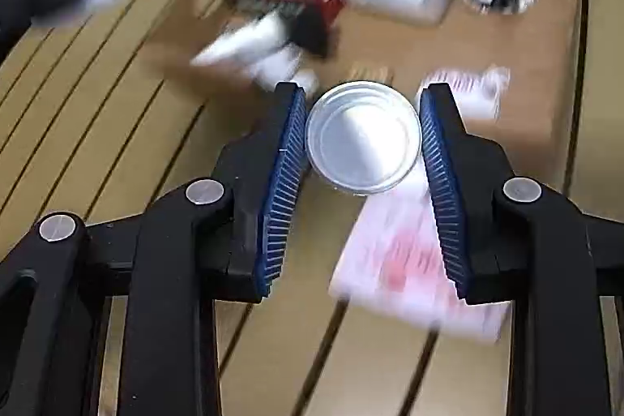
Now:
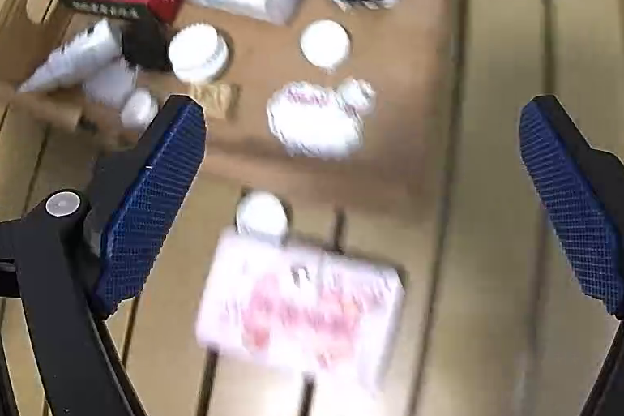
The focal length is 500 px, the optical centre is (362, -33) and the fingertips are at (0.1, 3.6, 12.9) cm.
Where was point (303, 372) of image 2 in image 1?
[431, 323]
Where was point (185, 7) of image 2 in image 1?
[345, 8]
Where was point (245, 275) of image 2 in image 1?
[390, 223]
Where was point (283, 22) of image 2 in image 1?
[434, 21]
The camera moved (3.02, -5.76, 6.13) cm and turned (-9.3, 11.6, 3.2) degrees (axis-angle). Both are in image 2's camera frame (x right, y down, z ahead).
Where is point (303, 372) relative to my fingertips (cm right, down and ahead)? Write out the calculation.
Match in image 1: (431, 323)
Lens distortion: too large to triangulate
Estimated depth ≈ 18.9 cm
Right of the camera ≈ -3.0 cm
Down from the camera ≈ 20.4 cm
Offset = (right, down, depth) − fingertips = (-3.0, 20.4, 18.9) − (0.1, 3.6, 12.9) = (-3.1, 16.8, 6.0) cm
Between the fingers? no
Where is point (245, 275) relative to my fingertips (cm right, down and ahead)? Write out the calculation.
Match in image 1: (390, 223)
Lens distortion: too large to triangulate
Estimated depth ≈ 22.5 cm
Right of the camera ≈ -6.2 cm
Down from the camera ≈ 16.4 cm
Offset = (right, down, depth) − fingertips = (-6.2, 16.4, 22.5) − (0.1, 3.6, 12.9) = (-6.3, 12.8, 9.6) cm
Between the fingers? no
